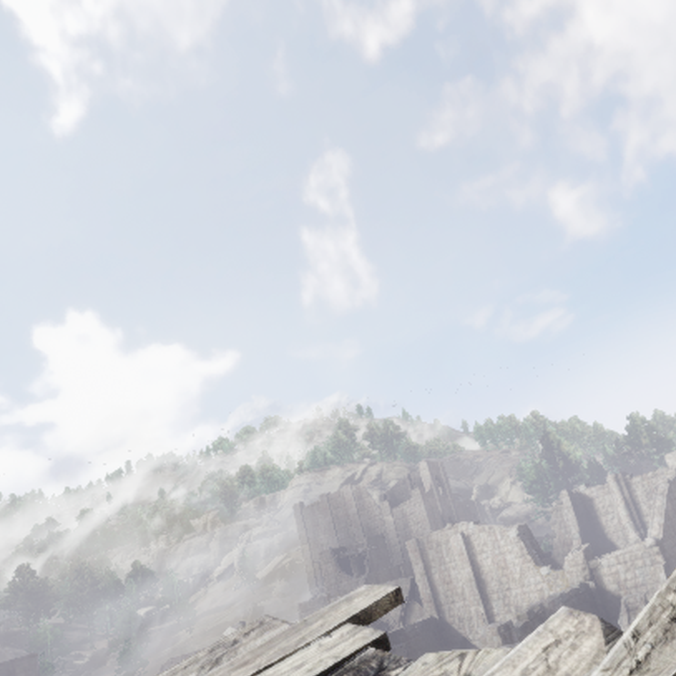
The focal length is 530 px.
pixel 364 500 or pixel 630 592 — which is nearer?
pixel 630 592

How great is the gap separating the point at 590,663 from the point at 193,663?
11.3 ft

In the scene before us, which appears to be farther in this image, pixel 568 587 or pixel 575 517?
pixel 575 517

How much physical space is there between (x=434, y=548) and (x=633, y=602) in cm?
1870

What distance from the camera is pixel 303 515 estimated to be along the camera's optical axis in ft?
253

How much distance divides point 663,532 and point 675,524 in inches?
85.8

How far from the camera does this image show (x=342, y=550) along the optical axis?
66346 millimetres

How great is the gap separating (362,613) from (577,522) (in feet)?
139

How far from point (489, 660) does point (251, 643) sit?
2448 mm

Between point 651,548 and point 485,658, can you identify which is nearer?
point 485,658

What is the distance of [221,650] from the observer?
475 centimetres

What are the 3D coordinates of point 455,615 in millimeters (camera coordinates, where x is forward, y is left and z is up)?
(38921, -9313, -21913)

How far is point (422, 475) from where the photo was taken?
7249 cm

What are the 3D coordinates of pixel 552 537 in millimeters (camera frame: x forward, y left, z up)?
(42584, -18584, -17613)

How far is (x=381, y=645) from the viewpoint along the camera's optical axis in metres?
3.94

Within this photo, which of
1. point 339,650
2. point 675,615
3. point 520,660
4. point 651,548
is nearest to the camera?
point 675,615

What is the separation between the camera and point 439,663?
320 centimetres

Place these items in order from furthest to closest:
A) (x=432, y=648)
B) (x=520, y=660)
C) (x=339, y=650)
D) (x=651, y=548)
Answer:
(x=432, y=648) → (x=651, y=548) → (x=339, y=650) → (x=520, y=660)

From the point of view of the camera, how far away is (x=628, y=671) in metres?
2.23

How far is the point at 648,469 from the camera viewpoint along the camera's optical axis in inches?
2826

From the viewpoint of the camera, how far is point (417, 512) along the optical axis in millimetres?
66563

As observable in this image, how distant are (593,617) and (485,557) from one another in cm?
3825

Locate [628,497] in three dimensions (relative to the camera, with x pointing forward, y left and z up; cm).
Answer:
(3764, -2253, -1271)
